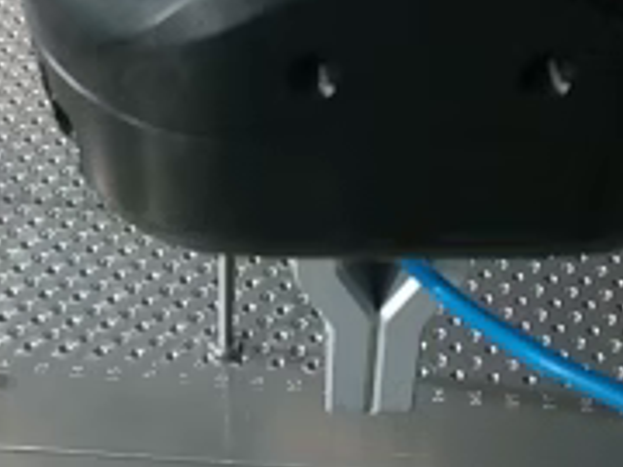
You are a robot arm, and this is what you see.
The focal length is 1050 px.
distance from camera to the point at column 458, row 396?
=> 572 mm
What's the depth of the point at column 192, row 465 in this frame?
=> 531 mm
Estimate how far the point at column 192, row 465 lies from the point at column 458, row 396 in the physical scene.
=> 151 mm
Give the depth of the point at column 513, row 385 relative to the camera.
=> 579 mm
how far away is the point at column 455, row 444 from the camera in this shot
=> 548 mm
Give me the direct distance from the point at column 15, row 53 to the point at column 257, row 444.
=> 394 mm
